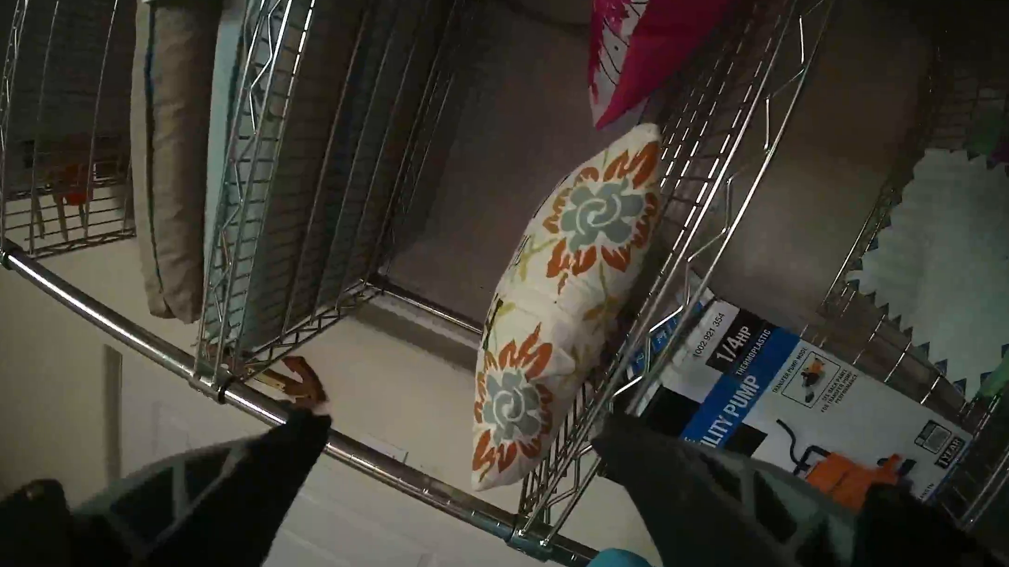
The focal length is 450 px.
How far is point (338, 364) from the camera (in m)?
1.000
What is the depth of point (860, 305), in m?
0.588
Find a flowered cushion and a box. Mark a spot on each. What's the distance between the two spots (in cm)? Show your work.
Flowered cushion: pixel (566, 283), depth ≈ 36.1 cm
Box: pixel (749, 389), depth ≈ 36.4 cm
Gap across the image ≈ 18.1 cm
Depth gap = 36.4 − 36.1 = 0.3 cm
Straight-line distance = √(gap across the image² + depth gap²) = √(18.1² + 0.3²) = 18.1 cm
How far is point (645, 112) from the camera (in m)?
0.799
